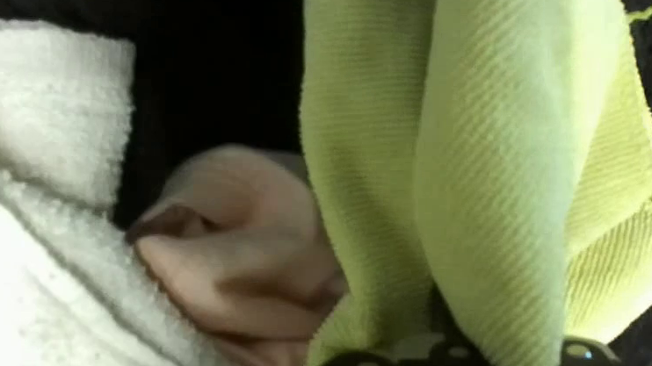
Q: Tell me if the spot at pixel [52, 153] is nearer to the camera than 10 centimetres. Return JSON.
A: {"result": false}
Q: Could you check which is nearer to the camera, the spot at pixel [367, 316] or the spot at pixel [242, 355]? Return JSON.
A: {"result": "spot at pixel [367, 316]"}
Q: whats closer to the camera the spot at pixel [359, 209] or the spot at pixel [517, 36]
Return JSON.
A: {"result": "spot at pixel [517, 36]"}
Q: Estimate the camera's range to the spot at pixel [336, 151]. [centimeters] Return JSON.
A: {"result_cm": 16.0}
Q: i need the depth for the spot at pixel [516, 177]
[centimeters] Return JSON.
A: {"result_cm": 12.6}
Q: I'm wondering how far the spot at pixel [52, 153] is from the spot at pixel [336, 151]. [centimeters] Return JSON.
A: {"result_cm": 9.0}
